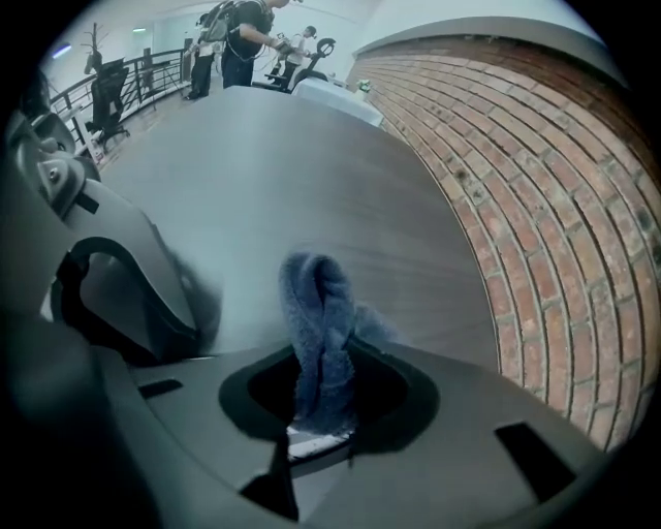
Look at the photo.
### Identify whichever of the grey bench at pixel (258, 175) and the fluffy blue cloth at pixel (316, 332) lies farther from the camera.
grey bench

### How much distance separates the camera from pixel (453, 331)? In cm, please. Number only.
19.4

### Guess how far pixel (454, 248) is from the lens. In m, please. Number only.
0.299

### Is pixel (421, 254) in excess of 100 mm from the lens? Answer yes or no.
yes

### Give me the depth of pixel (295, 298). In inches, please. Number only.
3.6

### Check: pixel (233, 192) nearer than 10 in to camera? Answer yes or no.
yes

